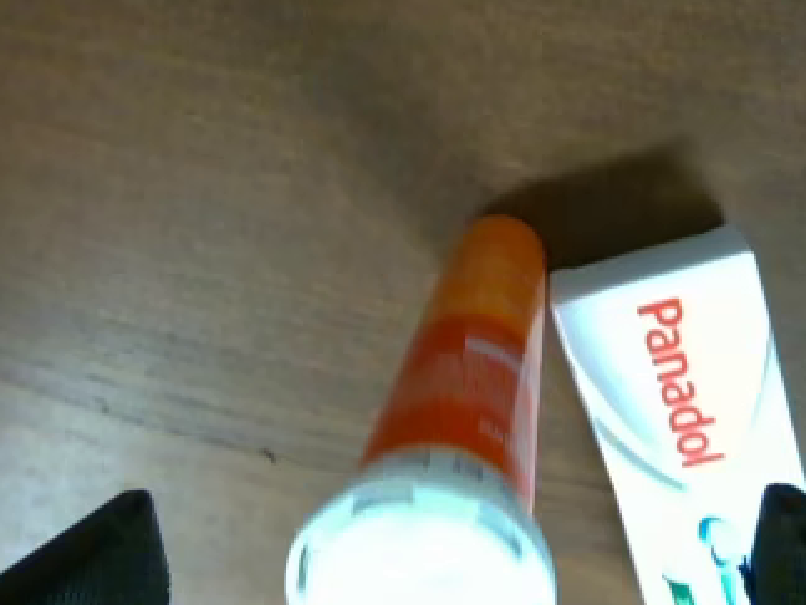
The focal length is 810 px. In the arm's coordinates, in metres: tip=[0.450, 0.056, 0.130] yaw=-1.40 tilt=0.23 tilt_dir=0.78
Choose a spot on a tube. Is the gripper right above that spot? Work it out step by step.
Tube: pixel (461, 417)
Where the gripper would land: (457, 529)
Offset right in the picture ≈ -0.002 m
Offset up in the picture ≈ 0.004 m
Picture right, in the arm's axes = (cos(yaw), sin(yaw)) = (cos(-1.40), sin(-1.40)) = (0.170, -0.985)
Picture up, in the arm's axes = (-sin(yaw), cos(yaw)) = (0.985, 0.170)
Move = offset right × picture right + offset up × picture up = -0.002 × (0.170, -0.985) + 0.004 × (0.985, 0.170) = (0.004, 0.003) m
Target = tip + move = (0.450, 0.056) + (0.004, 0.003) = (0.454, 0.059) m
Distance to move = √(0.004² + 0.003²) = 0.005 m
Lined up (within 0.02 m)? 0.005 < 0.02, so yes
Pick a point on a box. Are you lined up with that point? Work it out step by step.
Box: pixel (685, 429)
Where the gripper would land: (457, 529)
Offset right in the picture ≈ 0.044 m
Offset up in the picture ≈ -0.042 m, after correcting for the viewing angle (in raw pixels, the point is above the landing spot)
Picture right, in the arm's axes = (cos(yaw), sin(yaw)) = (cos(-1.40), sin(-1.40)) = (0.170, -0.985)
Picture up, in the arm's axes = (-sin(yaw), cos(yaw)) = (0.985, 0.170)
Move = offset right × picture right + offset up × picture up = 0.044 × (0.170, -0.985) + (-0.042) × (0.985, 0.170) = (-0.034, -0.050) m
Target = tip + move = (0.450, 0.056) + (-0.034, -0.050) = (0.416, 0.006) m
Distance to move = √((-0.034)² + (-0.050)²) = 0.060 m
Lined up (within 0.02 m)? 0.060 ≥ 0.02, so no
